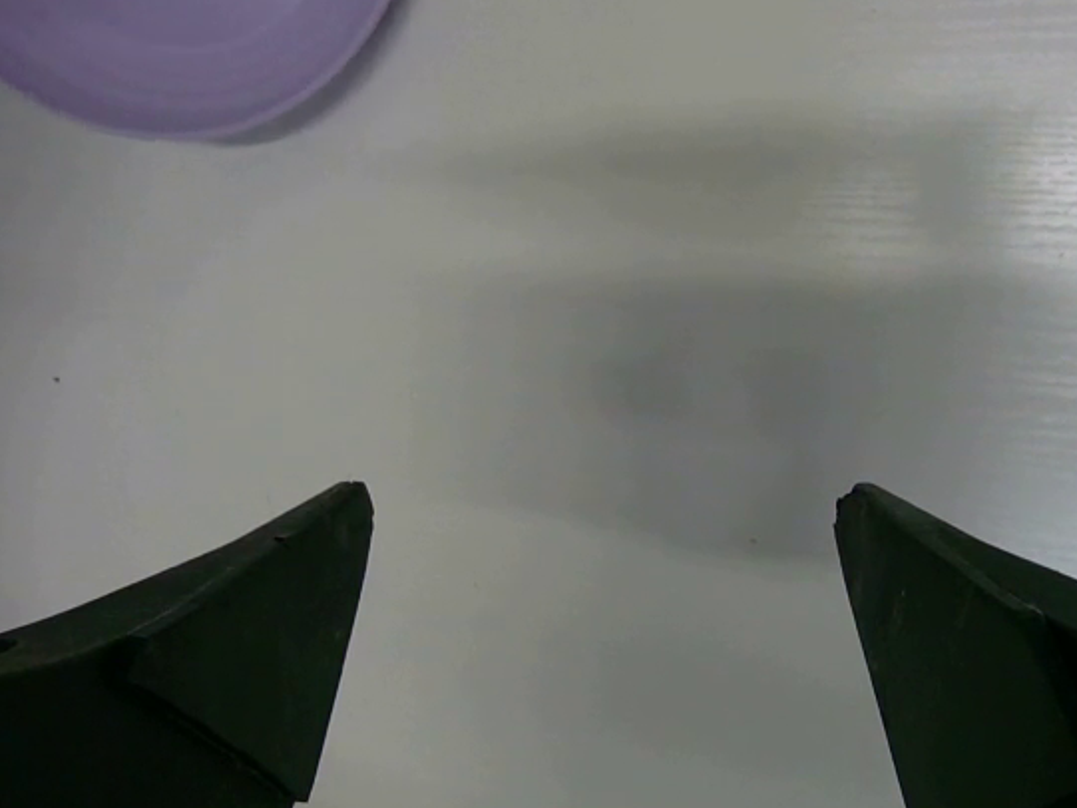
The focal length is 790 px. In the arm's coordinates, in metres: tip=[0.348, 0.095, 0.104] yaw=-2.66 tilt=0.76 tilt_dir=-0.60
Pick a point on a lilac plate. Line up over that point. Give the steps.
Lilac plate: pixel (148, 16)
Where the gripper would land: (752, 386)
Error right in the image ≈ -0.244 m
Error up in the image ≈ 0.133 m
Image right, in the arm's axes = (cos(yaw), sin(yaw)) = (cos(-2.66), sin(-2.66)) = (-0.886, -0.463)
Image up, in the arm's axes = (-sin(yaw), cos(yaw)) = (0.463, -0.886)
Move = error right × image right + error up × image up = -0.244 × (-0.886, -0.463) + 0.133 × (0.463, -0.886) = (0.278, -0.005) m
New position = tip + move = (0.348, 0.095) + (0.278, -0.005) = (0.626, 0.090) m
Length of the move = √(0.278² + (-0.005)²) = 0.278 m
Lined up before moving (within 0.02 m)? 0.278 ≥ 0.02, so no
